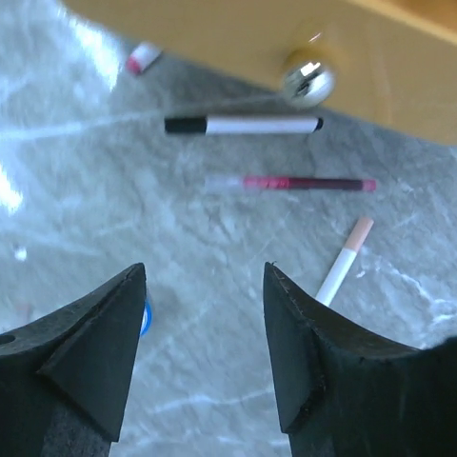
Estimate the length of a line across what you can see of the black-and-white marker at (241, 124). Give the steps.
Actual size ≈ 12.2 cm
Endpoints: (165, 125), (322, 123)
Size in pixels = √((322 - 165)² + (125 - 123)²) = 157 px
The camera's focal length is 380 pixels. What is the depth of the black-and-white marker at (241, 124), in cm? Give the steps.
Depth = focal length · actual size / size in pixels = 380 · 12.2 / 157 = 29.5 cm
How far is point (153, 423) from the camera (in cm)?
28.1
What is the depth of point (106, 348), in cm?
9.8
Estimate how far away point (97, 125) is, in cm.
26.6
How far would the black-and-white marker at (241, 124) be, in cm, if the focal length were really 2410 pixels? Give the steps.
Depth = focal length · actual size / size in pixels = 2410 · 12.2 / 157 = 187.3 cm
